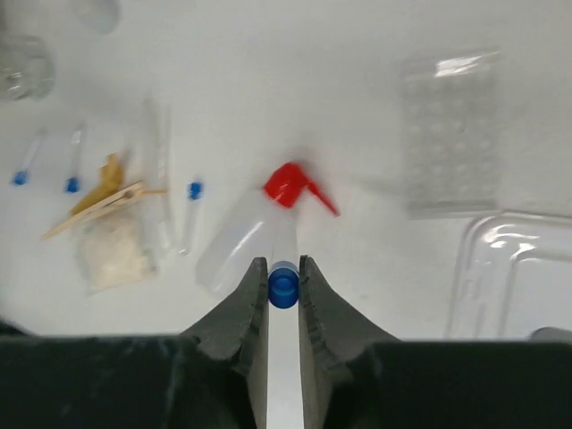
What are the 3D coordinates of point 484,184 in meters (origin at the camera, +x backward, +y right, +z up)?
(-0.338, 0.175, 0.026)

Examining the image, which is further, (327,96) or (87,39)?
(87,39)

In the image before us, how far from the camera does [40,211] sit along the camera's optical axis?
0.52m

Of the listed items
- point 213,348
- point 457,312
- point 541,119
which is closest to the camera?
point 213,348

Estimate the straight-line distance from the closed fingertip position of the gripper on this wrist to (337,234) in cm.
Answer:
24.4

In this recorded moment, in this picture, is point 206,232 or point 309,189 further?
point 206,232

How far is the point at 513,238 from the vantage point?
32.7 centimetres

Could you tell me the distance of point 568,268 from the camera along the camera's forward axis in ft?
1.03

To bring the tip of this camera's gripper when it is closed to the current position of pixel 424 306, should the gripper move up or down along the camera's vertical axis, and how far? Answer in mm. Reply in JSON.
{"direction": "down", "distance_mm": 69}

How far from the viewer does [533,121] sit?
0.32m

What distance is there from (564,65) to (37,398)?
395 millimetres

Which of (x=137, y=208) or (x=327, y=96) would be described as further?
(x=137, y=208)

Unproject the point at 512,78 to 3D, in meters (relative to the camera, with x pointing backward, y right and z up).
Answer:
(-0.322, 0.191, 0.115)

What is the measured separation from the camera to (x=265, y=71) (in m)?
0.39

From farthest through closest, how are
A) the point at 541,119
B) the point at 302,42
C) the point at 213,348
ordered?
the point at 302,42, the point at 541,119, the point at 213,348

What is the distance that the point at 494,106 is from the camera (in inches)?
12.93

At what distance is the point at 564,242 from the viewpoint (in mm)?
314

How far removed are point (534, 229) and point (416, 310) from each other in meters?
0.13

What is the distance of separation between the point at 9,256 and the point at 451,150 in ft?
1.95

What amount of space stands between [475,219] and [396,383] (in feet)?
1.15

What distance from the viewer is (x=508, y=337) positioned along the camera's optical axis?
0.34 meters

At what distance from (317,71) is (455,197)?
17.6cm

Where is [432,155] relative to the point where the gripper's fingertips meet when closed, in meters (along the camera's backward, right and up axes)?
(-0.200, 0.133, 0.072)

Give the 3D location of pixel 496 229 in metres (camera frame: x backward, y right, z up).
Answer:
(-0.332, 0.183, -0.013)

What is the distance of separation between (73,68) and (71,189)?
14.8cm

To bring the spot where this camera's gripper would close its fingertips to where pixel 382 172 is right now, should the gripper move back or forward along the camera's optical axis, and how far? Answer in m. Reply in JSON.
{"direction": "forward", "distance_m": 0.216}

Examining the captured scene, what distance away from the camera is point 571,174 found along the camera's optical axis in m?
0.32
